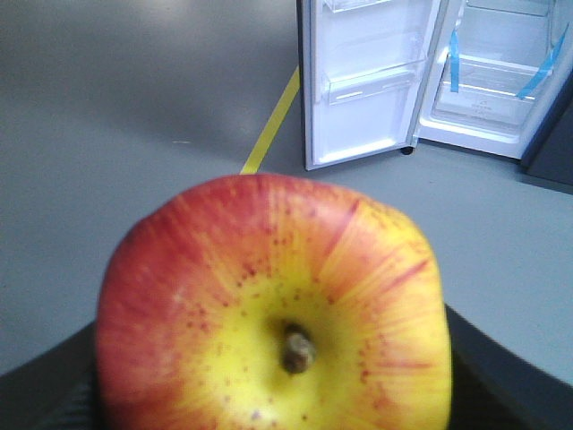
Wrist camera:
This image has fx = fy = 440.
The surface at (x=394, y=225) lies at roughly 9 cm from the camera.
The distance from the surface at (x=409, y=201) to the surface at (x=352, y=96) is 43 cm.
The range from the camera to the surface at (x=276, y=64) is 189 cm.
The vector from the surface at (x=45, y=323) to the surface at (x=276, y=64) has a length of 130 cm.
By my estimate, the surface at (x=409, y=201) is 145 cm from the camera.
